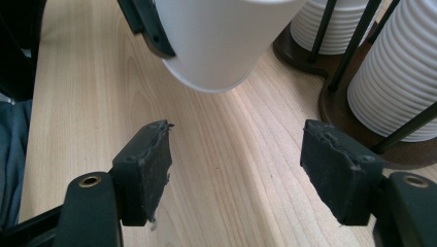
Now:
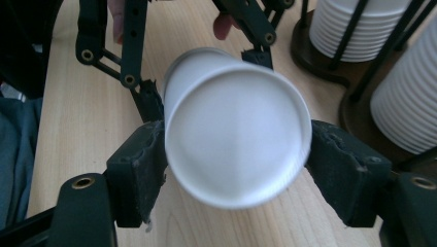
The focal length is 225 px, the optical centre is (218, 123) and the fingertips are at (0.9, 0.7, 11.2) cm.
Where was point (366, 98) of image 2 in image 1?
[343, 88]
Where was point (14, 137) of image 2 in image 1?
[5, 137]
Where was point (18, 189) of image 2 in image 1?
[10, 187]
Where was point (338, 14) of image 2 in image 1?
[313, 10]
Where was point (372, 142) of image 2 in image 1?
[347, 127]
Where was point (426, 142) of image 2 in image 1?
[393, 125]
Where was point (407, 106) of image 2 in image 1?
[376, 93]
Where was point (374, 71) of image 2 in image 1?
[347, 62]
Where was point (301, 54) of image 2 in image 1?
[282, 48]
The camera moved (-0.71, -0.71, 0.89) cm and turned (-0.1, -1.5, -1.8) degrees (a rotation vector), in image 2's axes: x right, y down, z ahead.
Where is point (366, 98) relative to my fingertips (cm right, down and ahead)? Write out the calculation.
Match in image 1: (343, 88)
Lens distortion: small
Without the rotation = (343, 88) rotated by (0.1, 1.5, 1.8) degrees = (352, 91)
Shift in x = 352 - 366 = -14 px
Pixels from centre = 352 - 218 = 134 px
Depth = (focal length * move right - pixels from centre * move ahead) / shift = (225 * (-0.71) - 134 * 0.89) / (-14) = (-159.75 - 119.26) / (-14) = -279.01 / (-14) = 19.9 cm
Right of the camera ~ 13.3 cm
Down from the camera ~ -2.2 cm
From the fingertips = (right, down, depth) - fingertips = (13.3, -2.2, 19.9) - (0.9, 0.7, 11.2) = (12.4, -2.9, 8.7) cm
Between the fingers? no
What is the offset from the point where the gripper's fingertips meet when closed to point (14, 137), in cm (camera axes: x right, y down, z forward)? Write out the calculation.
Match in image 1: (5, 137)
Lens distortion: small
Without the rotation = (5, 137) rotated by (0.1, 1.5, 1.8) degrees = (16, 130)
Shift in y = 130 - 137 = -7 px, too small to triangulate
Estimated depth ~ 23.4 cm
Right of the camera ~ -21.4 cm
Down from the camera ~ 1.5 cm
From the fingertips = (right, down, depth) - fingertips = (-21.4, 1.5, 23.4) - (0.9, 0.7, 11.2) = (-22.3, 0.8, 12.2) cm
Between the fingers? no
